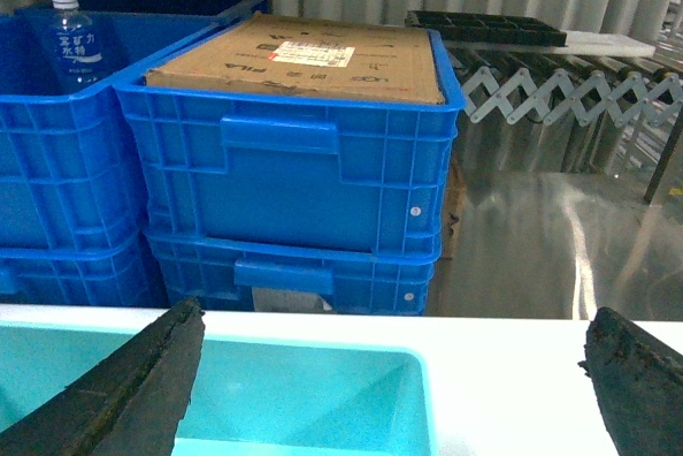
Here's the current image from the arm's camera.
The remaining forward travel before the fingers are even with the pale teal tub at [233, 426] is 13 cm.
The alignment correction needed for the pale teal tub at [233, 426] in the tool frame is 9 cm left and 23 cm down.
